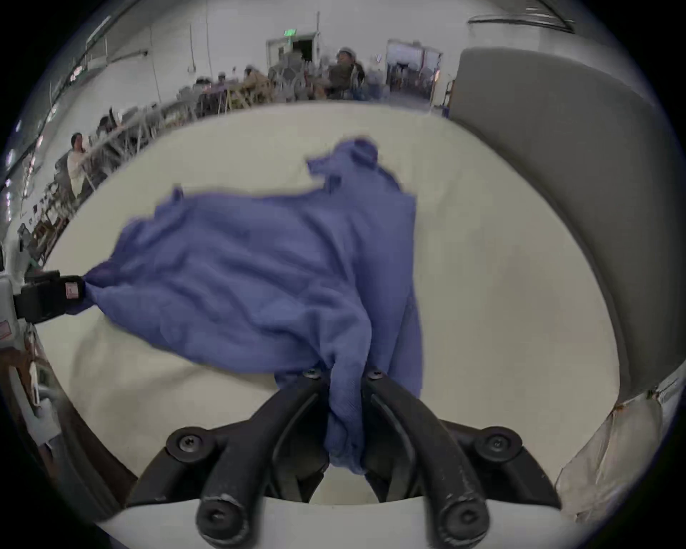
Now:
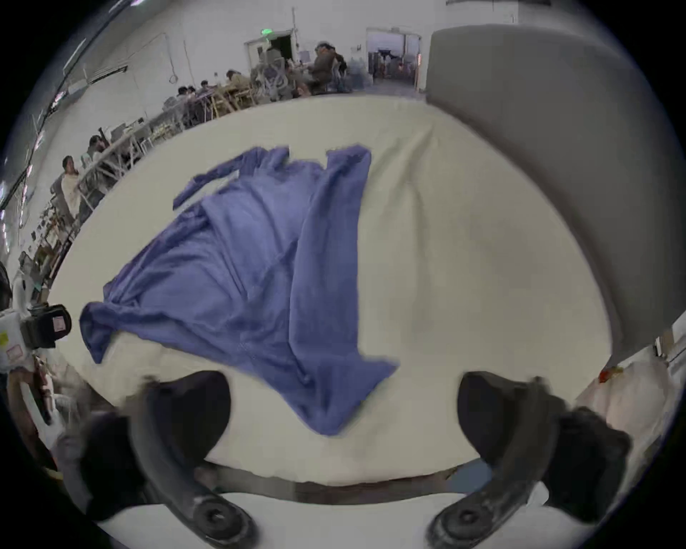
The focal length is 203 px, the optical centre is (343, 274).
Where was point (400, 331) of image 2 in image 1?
[451, 395]
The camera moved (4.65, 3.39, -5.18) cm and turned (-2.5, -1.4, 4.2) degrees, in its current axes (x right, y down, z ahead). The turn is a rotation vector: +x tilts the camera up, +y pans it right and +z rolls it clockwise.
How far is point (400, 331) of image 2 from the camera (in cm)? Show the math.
Same point in image 1: (451, 395)
Lens distortion: too large to triangulate
Depth by eye ≈ 19.2 cm
